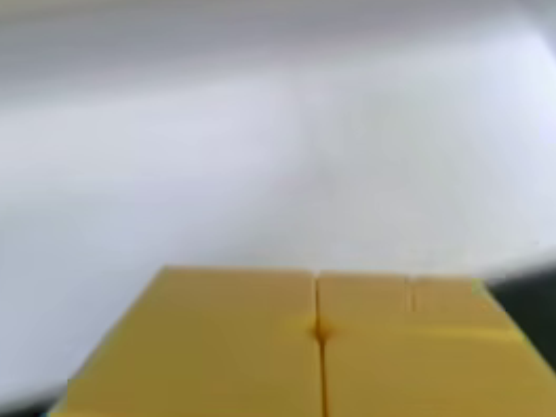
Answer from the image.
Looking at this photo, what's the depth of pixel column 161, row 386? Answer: around 7.4 centimeters
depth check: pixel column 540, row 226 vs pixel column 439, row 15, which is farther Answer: pixel column 439, row 15
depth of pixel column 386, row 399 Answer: around 7.4 centimeters
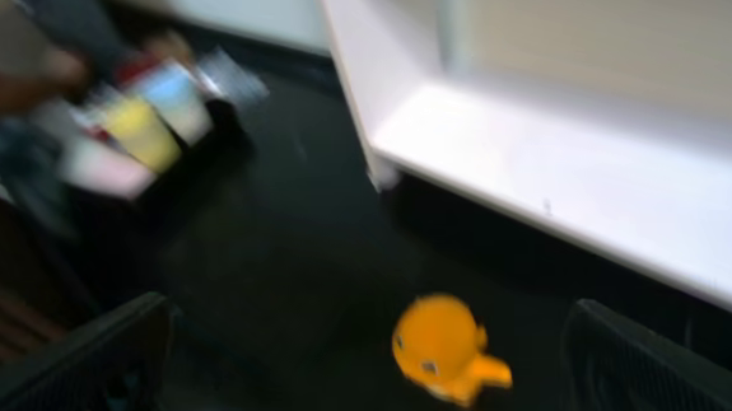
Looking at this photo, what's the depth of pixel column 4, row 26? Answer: around 127.7 centimeters
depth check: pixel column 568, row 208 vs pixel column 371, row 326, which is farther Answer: pixel column 371, row 326
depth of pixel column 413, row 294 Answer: around 47.6 centimeters
